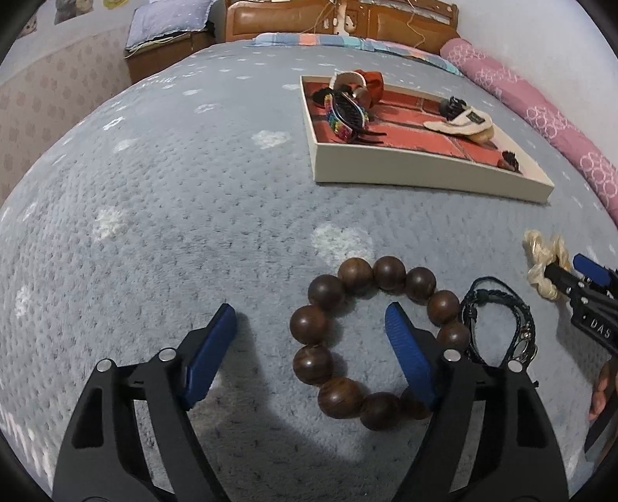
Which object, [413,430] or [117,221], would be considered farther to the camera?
[117,221]

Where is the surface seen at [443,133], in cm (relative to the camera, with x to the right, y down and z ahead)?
(19.1, -16.5, 27.4)

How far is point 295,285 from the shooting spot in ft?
0.432

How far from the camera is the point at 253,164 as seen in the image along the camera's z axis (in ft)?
0.646

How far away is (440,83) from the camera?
0.605m

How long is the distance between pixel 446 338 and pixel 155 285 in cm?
16.5

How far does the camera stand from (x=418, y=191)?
188 mm

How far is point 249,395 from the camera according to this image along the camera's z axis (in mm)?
95

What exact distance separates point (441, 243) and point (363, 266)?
7.3 centimetres

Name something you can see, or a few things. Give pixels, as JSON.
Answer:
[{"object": "black braided cord bracelet", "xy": [501, 321]}]

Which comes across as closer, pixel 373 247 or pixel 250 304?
pixel 250 304

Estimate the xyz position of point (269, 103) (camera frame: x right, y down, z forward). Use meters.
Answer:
(-0.057, -0.210, 0.295)

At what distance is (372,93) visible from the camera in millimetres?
267

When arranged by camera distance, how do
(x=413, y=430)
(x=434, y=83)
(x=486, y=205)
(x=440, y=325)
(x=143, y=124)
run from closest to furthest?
(x=413, y=430)
(x=440, y=325)
(x=486, y=205)
(x=143, y=124)
(x=434, y=83)

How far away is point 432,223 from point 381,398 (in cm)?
13.4

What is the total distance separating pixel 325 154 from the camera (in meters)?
0.163

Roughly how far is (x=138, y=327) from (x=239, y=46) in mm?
1465

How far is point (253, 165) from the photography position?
0.196 metres
